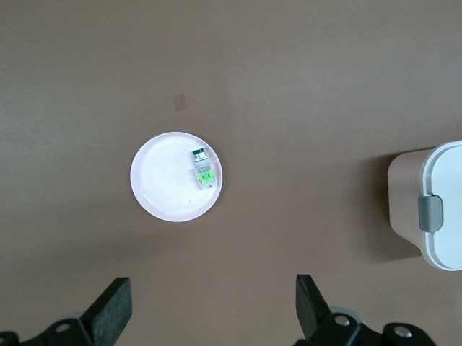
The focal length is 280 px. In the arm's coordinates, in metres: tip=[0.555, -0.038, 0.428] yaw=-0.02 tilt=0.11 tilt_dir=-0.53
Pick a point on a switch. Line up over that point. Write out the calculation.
Switch: pixel (203, 170)
Where the gripper would land: (208, 178)
Gap right in the picture ≈ -0.008 m
Gap up in the picture ≈ 0.018 m
Picture right, in the arm's axes = (cos(yaw), sin(yaw)) = (cos(-0.02), sin(-0.02)) = (1.000, -0.020)
Picture up, in the arm's axes = (-sin(yaw), cos(yaw)) = (0.020, 1.000)
Move = gap right × picture right + gap up × picture up = -0.008 × (1.000, -0.020) + 0.018 × (0.020, 1.000) = (-0.008, 0.018) m
New position = tip + move = (0.555, -0.038) + (-0.008, 0.018) = (0.547, -0.020) m
Distance to move = √((-0.008)² + 0.018²) = 0.01970 m
Lined up before moving (within 0.02 m)? 0.01970 < 0.02, so yes
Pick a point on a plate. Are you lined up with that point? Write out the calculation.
Plate: pixel (162, 184)
Where the gripper would land: (208, 178)
Gap right in the picture ≈ -0.095 m
Gap up in the picture ≈ -0.011 m
Picture right, in the arm's axes = (cos(yaw), sin(yaw)) = (cos(-0.02), sin(-0.02)) = (1.000, -0.020)
Picture up, in the arm's axes = (-sin(yaw), cos(yaw)) = (0.020, 1.000)
Move = gap right × picture right + gap up × picture up = -0.095 × (1.000, -0.020) + (-0.011) × (0.020, 1.000) = (-0.095, -0.009) m
New position = tip + move = (0.555, -0.038) + (-0.095, -0.009) = (0.460, -0.047) m
Distance to move = √((-0.095)² + (-0.009)²) = 0.095 m
Lined up (within 0.02 m)? 0.095 ≥ 0.02, so no
